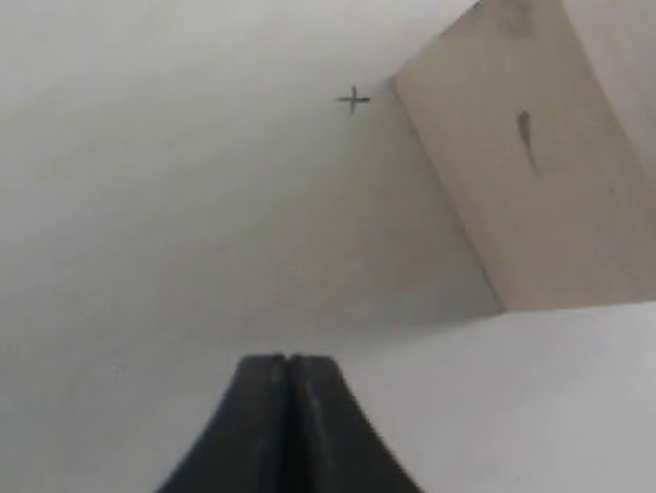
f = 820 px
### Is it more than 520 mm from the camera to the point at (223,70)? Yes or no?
no

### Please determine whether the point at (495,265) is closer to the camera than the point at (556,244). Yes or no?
no

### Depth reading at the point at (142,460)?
209 mm

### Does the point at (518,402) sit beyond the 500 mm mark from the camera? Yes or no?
no

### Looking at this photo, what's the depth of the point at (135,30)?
223 mm

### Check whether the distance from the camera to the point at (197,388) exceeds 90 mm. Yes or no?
yes

